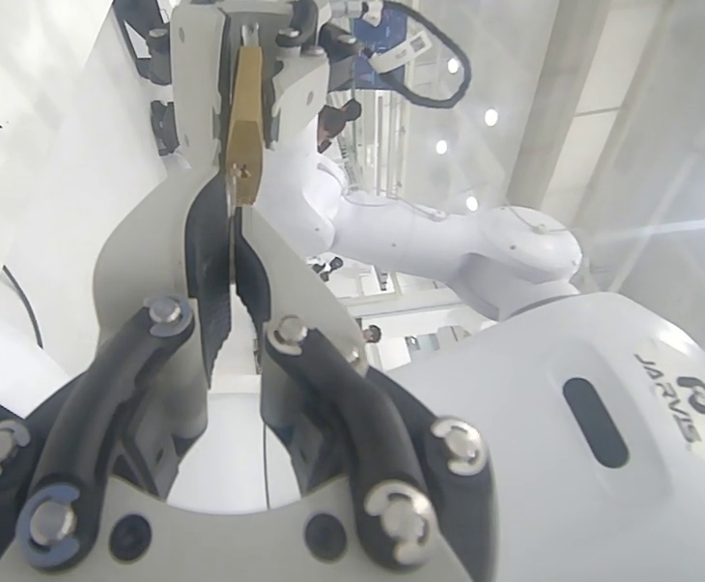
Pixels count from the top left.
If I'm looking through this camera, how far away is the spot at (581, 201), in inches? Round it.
Approximately 221 inches
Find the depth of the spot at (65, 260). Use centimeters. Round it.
Approximately 150 centimeters
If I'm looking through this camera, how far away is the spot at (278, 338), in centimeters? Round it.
Approximately 9 centimeters
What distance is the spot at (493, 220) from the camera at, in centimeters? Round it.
Approximately 62 centimeters
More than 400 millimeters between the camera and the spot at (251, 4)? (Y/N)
N
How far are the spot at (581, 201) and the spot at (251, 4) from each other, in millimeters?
Approximately 6064 millimeters
